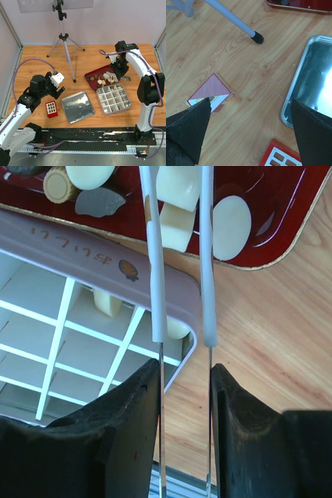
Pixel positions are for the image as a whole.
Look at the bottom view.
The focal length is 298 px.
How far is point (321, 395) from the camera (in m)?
0.326
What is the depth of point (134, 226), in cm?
19.9
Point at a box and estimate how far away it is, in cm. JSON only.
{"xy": [79, 242], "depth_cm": 20.0}
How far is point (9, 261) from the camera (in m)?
0.195
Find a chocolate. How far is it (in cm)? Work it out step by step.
Location: (230, 227)
Opposite edges: (232, 196), (232, 258)
Size in pixels = 258 - 196 = 62 px
Actual size ~ 3.8 cm
Depth = focal length * actual size / size in pixels = 298 * 3.8 / 62 = 18.3 cm
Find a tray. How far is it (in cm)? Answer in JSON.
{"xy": [293, 214], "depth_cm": 19.2}
